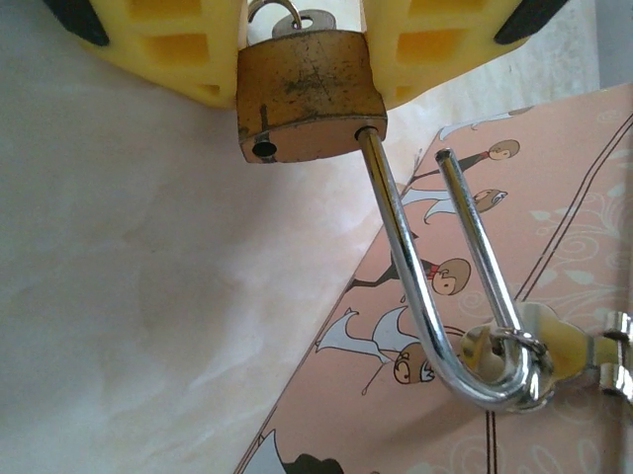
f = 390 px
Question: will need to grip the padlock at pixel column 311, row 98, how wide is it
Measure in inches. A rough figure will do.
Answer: 1 in

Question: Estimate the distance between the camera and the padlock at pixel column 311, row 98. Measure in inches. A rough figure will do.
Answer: 3 in

